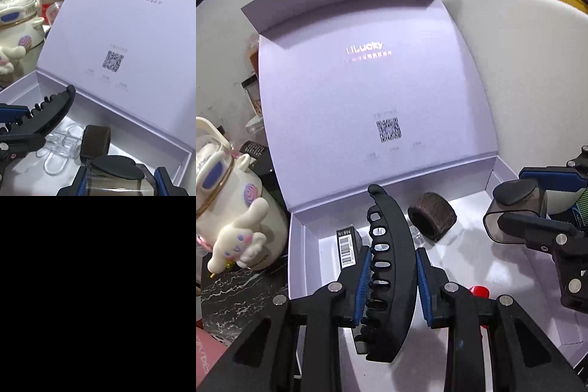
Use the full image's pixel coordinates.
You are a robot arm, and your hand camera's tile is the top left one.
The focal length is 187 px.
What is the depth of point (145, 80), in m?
0.17
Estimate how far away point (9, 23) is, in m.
0.19
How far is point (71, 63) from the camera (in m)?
0.20
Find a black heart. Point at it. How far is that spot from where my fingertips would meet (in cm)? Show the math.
Where the fingertips would meet: pixel (124, 173), depth ≈ 12.9 cm
Black heart: pixel (117, 165), depth ≈ 10.2 cm
Forward = object depth - fingertip depth = 10.2 - 12.9 = -2.7 cm
Right of the fingertips ≈ -0.4 cm
Down from the fingertips ≈ -1.3 cm
Straight-line distance = √(forward² + right² + down²) = √((-2.7)² + (-0.4)² + (-1.3)²) = 3.0 cm
